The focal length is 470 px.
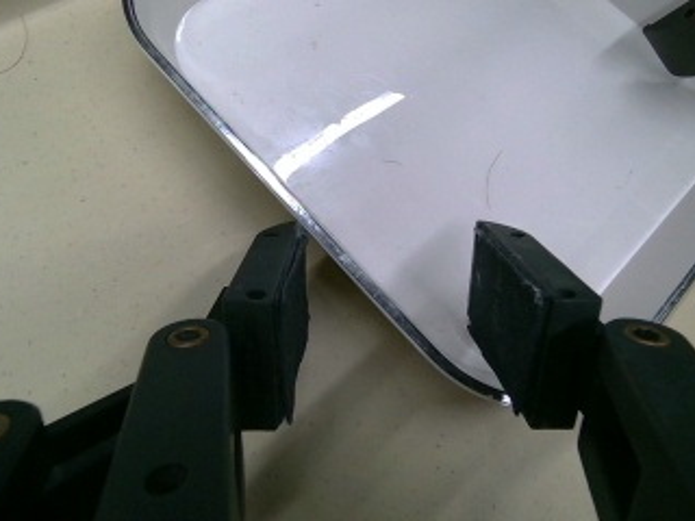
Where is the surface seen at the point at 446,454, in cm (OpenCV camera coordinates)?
(2.2, 4.3, 10.4)

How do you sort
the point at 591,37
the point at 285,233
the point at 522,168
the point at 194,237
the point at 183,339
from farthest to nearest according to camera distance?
the point at 591,37 > the point at 522,168 > the point at 194,237 > the point at 285,233 > the point at 183,339

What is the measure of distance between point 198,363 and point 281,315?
14 mm

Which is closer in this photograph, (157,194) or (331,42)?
(157,194)

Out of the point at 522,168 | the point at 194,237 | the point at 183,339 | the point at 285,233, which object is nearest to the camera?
the point at 183,339

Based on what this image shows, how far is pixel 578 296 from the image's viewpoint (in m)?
0.068

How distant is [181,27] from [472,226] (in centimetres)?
9.9

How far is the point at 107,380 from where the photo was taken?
9.9 cm

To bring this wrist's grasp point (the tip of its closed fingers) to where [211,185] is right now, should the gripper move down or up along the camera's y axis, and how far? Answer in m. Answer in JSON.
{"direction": "up", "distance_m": 0.021}

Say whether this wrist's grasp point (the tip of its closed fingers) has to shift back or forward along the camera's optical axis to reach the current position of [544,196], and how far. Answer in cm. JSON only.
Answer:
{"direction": "forward", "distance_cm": 2.1}

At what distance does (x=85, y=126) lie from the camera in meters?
0.119

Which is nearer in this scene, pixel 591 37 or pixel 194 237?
pixel 194 237

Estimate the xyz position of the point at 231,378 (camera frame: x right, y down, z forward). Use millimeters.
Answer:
(-15, 15, 61)

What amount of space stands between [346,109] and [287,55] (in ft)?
0.079

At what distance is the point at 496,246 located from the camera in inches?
3.30

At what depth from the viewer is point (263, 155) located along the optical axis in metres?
0.123

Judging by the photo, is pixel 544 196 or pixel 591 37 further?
pixel 591 37

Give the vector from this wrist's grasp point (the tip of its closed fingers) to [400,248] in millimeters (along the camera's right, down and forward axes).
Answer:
(1, -5, 9)

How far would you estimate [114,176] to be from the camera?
11.6 cm

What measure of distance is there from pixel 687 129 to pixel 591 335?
12.3 cm

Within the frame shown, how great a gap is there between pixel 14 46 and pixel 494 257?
0.132 metres

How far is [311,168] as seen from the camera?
124 millimetres

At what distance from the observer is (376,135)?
13.1 cm

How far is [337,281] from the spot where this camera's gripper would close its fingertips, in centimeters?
1.5

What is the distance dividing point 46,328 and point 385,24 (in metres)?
0.124

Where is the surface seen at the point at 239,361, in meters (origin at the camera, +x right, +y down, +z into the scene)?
(-0.016, 0.015, 0.071)

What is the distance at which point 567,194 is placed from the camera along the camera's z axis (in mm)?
134
